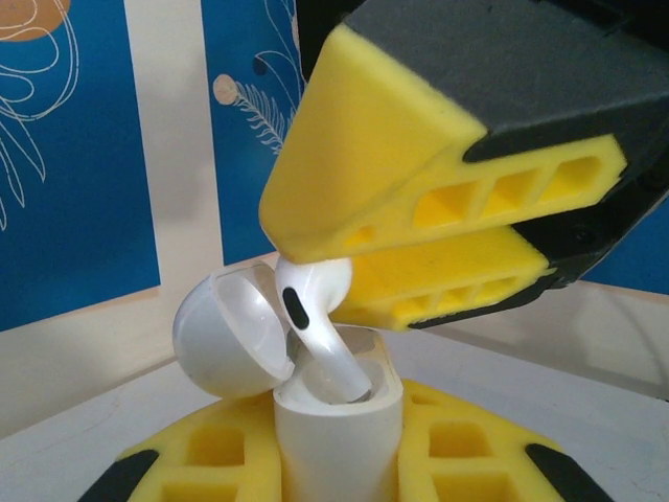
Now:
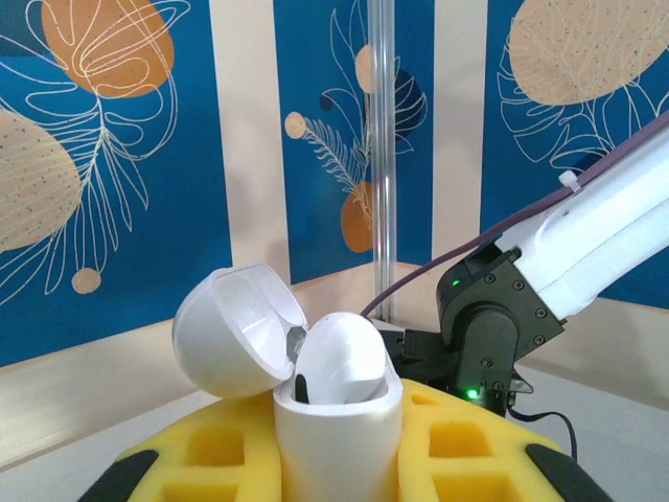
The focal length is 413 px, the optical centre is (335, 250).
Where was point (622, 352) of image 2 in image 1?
[556, 326]
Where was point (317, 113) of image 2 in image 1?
[250, 77]
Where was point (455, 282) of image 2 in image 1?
moved
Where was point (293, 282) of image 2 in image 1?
[226, 263]
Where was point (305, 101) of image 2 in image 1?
[236, 64]
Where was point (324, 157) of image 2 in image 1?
[259, 126]
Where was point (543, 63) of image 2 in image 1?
hidden
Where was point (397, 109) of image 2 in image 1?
hidden
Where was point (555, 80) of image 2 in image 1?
hidden
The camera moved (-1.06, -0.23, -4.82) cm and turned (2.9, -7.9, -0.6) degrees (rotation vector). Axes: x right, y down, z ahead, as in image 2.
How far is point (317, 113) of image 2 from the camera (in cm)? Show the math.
Match in image 1: (250, 77)
Lens distortion: small
Without the rotation = (250, 77) rotated by (-2.9, 7.9, 0.6) degrees = (311, 103)
Parallax in y = 103 - 113 = -10 px
Pixels from centre = 103 - 250 = -147 px
Depth = (focal length · move down - pixels from centre · move ahead) / parallax = (413 · (-0.23) - (-147) · (-4.82)) / (-10) = (-94.99 - 708.54) / (-10) = -803.53 / (-10) = 80.4 cm
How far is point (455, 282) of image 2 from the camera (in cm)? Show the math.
Match in image 1: it moved, so can't triangulate
Depth by eye ≈ 27.8 cm
